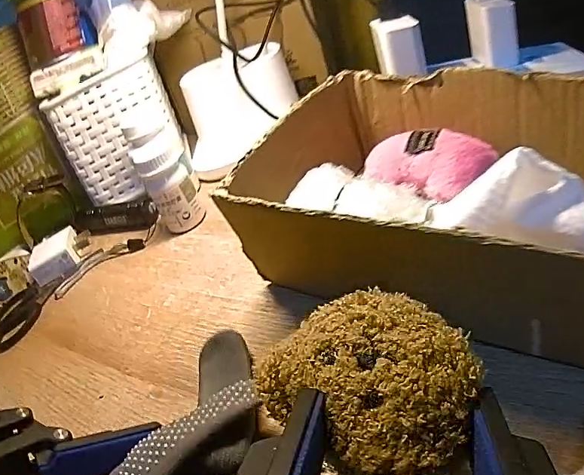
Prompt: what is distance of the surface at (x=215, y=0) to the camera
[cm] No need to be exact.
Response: approx. 37 cm

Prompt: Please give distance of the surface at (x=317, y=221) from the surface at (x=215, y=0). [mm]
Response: approx. 303 mm

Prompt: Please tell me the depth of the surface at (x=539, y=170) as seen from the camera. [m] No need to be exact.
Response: approx. 0.16 m

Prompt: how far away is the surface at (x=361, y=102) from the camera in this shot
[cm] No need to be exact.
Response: approx. 28 cm

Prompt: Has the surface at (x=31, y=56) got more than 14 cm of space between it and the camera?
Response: yes

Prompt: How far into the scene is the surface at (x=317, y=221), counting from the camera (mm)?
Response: approx. 168 mm

